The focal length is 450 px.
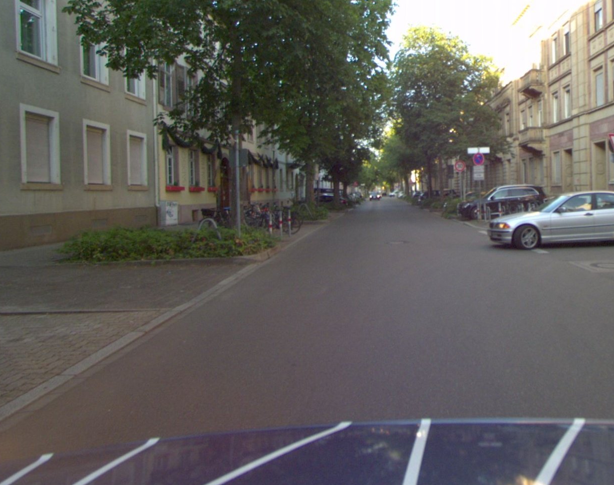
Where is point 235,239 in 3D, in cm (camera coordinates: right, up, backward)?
(-141, 11, -1108)

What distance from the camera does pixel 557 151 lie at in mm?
23389

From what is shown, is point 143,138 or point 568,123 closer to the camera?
point 143,138

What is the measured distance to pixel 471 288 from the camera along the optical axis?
7106 mm

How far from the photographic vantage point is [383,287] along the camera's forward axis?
25.3ft

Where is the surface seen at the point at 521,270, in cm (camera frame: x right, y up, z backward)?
(416, -59, -817)

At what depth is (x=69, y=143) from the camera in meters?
15.9

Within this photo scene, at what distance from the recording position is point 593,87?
60.4 feet

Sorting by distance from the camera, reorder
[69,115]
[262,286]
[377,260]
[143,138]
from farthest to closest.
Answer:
[143,138] > [69,115] > [377,260] > [262,286]

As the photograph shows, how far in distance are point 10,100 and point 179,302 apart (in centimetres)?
904

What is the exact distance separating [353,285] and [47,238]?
415 inches

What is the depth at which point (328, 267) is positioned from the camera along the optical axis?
404 inches

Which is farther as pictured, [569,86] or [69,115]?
[569,86]

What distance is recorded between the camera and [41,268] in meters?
11.8

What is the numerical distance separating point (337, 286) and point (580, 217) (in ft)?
20.4

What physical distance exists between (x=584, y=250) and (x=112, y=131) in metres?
16.2

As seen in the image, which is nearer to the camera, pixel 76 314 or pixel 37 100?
pixel 76 314

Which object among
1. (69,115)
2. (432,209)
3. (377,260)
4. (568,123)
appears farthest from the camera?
(432,209)

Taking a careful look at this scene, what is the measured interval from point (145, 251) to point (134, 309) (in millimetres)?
4096

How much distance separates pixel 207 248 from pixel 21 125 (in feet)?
22.2

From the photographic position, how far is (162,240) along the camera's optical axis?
39.5ft

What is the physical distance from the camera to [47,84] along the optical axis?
1494 centimetres

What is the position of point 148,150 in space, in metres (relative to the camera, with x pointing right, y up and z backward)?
(-6.03, 3.86, -20.52)
